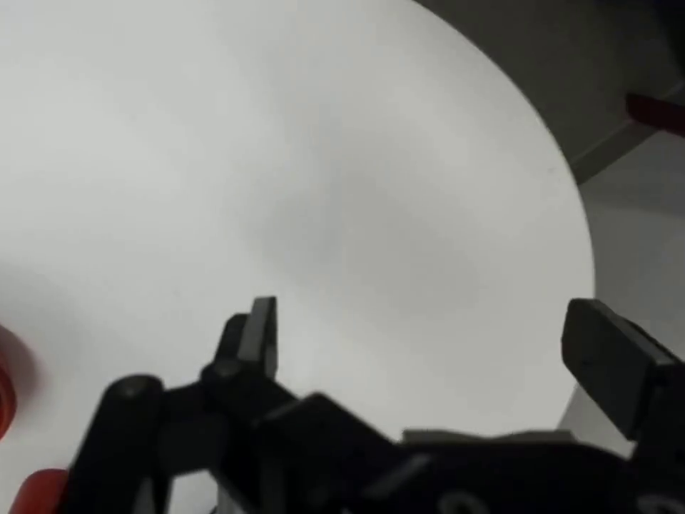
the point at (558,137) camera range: 1.166 metres.
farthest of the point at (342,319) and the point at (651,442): The point at (342,319).
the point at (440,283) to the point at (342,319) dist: 0.113 metres.
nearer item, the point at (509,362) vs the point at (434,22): The point at (434,22).
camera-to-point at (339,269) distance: 0.549 metres.
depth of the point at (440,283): 0.568 metres.
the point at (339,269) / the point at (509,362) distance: 0.243 metres.
